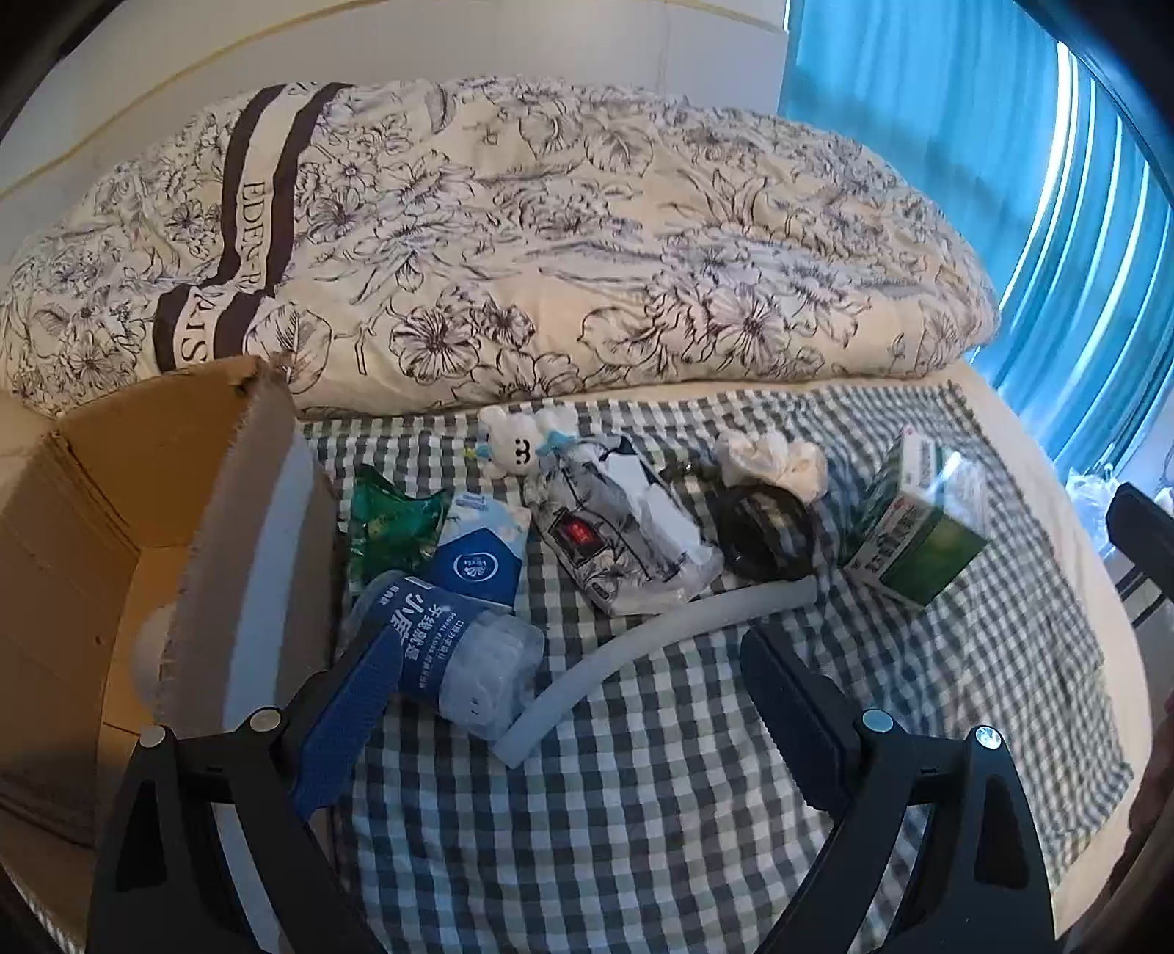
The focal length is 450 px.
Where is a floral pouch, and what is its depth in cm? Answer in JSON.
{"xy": [623, 536], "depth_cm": 25.2}
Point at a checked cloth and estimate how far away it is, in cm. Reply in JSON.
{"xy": [660, 771], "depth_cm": 19.4}
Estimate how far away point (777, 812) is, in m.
0.17
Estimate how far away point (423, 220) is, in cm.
41.6
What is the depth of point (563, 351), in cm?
33.6
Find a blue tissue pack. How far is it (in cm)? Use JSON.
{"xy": [478, 558], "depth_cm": 25.0}
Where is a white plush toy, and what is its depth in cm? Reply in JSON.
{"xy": [522, 441], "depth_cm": 29.2}
